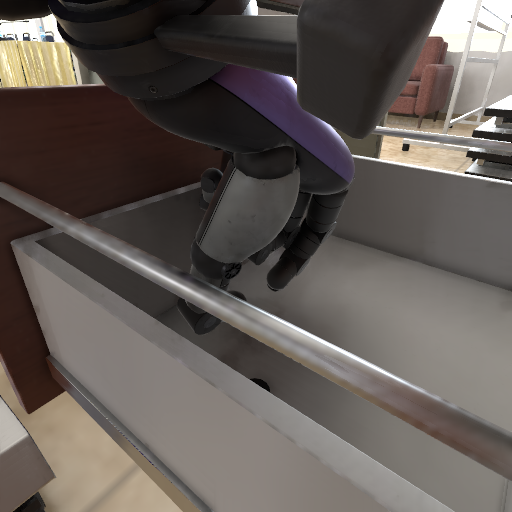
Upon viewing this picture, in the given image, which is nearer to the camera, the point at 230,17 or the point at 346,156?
the point at 230,17

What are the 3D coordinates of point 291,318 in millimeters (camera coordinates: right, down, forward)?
(38, 68, 380)

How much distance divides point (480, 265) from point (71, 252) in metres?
0.461

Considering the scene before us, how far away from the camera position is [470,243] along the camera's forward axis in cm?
44.2

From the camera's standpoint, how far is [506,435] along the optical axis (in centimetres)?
8.0

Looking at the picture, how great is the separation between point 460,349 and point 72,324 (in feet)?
1.123

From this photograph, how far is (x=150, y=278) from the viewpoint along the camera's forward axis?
14.5 cm

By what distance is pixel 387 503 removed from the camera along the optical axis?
106mm

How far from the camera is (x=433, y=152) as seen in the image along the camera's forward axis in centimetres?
274.7

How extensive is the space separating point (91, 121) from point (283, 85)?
0.548 feet

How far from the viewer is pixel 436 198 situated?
44.7cm

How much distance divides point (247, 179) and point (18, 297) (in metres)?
0.202

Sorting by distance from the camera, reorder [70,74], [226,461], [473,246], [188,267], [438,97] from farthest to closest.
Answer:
[70,74], [438,97], [473,246], [188,267], [226,461]

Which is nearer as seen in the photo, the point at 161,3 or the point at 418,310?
the point at 161,3

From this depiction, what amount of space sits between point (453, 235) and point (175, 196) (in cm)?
35.0

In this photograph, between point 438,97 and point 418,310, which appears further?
point 438,97

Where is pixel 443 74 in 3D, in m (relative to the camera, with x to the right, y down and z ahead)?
(1.933, -1.871, 3.625)

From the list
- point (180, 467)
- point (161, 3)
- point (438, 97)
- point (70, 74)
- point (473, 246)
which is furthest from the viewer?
point (70, 74)

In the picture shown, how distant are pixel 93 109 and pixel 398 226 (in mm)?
399

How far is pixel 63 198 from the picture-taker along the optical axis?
27.3cm

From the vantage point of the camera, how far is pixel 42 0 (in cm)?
17.9

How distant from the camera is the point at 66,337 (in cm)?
25.2

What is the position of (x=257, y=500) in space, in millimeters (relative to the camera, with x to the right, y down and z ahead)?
(1, 110, 159)
